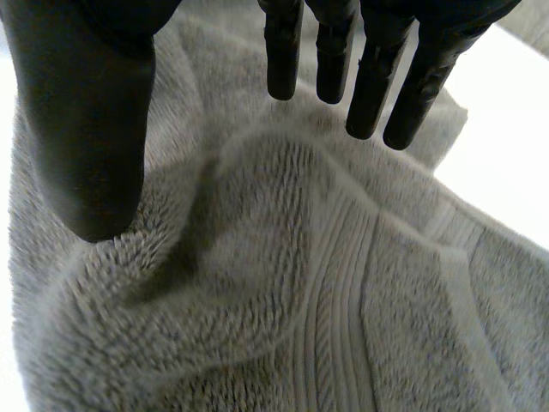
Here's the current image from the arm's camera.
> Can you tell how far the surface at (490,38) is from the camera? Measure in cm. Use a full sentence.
The surface at (490,38) sits 50.8 centimetres from the camera.
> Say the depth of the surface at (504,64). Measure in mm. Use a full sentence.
Along the camera's viewing axis, the surface at (504,64) is 457 millimetres out.
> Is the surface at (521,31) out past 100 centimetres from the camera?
No
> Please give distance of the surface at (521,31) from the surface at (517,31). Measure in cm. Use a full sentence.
A straight line from the surface at (521,31) to the surface at (517,31) would be 0.6 centimetres long.
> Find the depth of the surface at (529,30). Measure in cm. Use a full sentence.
Measured from the camera, the surface at (529,30) is 51.9 centimetres away.
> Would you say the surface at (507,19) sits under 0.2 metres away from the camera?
No
